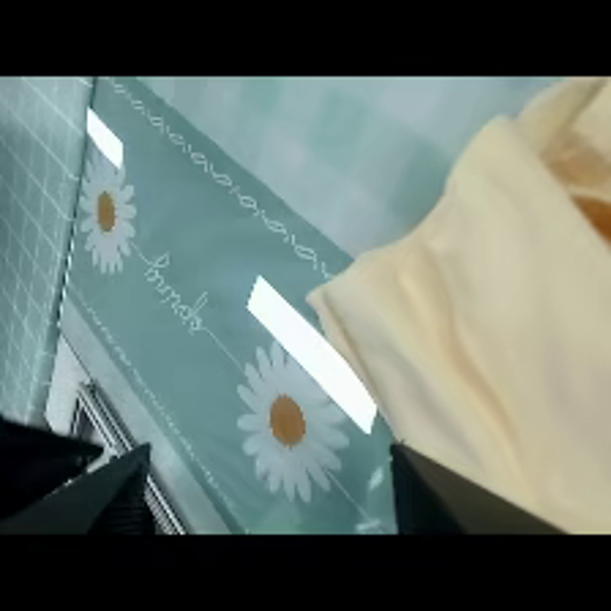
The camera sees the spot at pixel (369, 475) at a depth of 39.4 centimetres.
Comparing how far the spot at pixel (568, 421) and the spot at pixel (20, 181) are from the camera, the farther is the spot at pixel (20, 181).
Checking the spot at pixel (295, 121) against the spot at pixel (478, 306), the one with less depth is the spot at pixel (478, 306).
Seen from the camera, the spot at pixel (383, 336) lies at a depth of 34.9 centimetres.
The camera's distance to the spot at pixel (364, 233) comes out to 36.8 centimetres.
